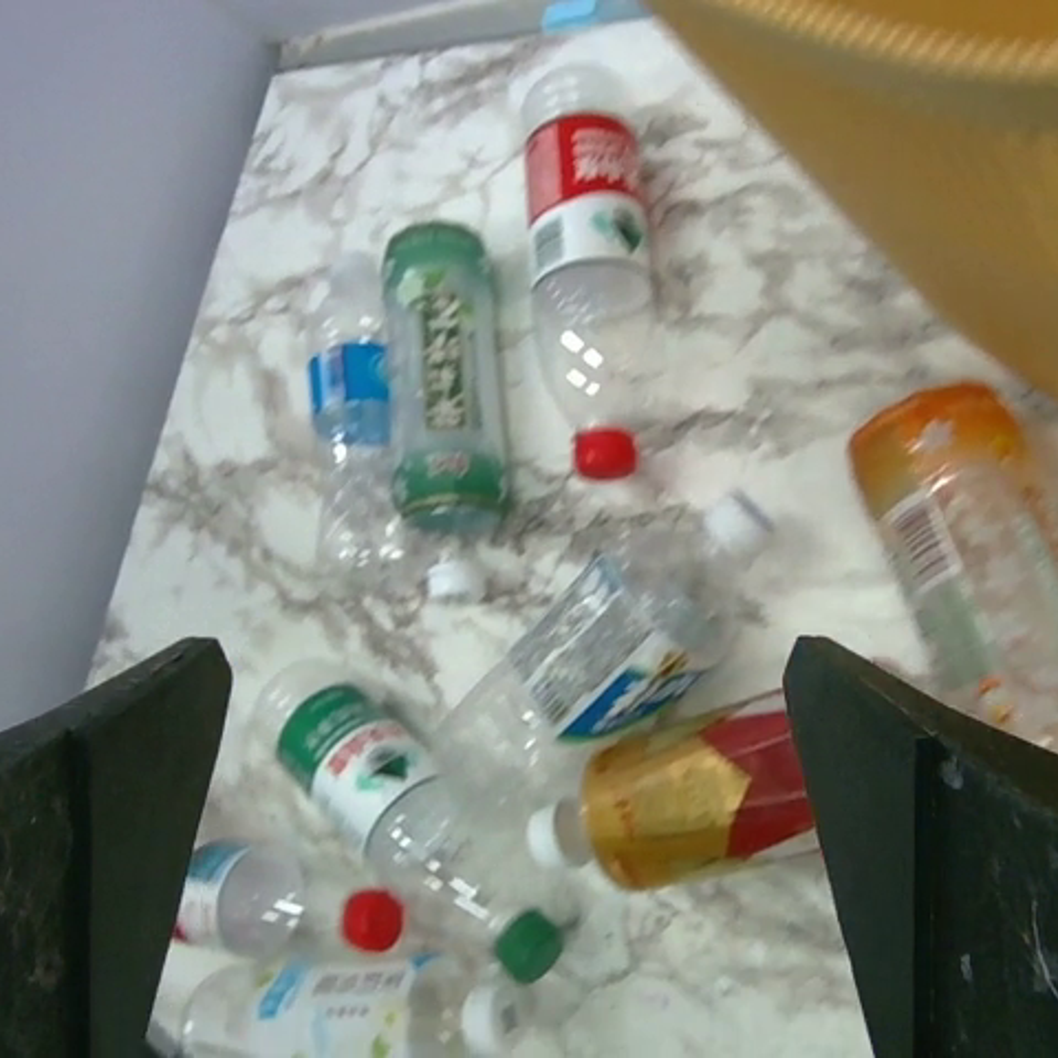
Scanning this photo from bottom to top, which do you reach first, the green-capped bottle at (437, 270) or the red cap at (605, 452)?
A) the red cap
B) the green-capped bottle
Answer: A
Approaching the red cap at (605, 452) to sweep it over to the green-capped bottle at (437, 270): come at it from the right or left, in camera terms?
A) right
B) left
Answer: A
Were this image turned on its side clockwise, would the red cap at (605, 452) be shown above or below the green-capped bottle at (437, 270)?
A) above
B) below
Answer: B
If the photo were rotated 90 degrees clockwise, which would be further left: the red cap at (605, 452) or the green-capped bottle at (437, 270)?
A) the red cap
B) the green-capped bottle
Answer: A
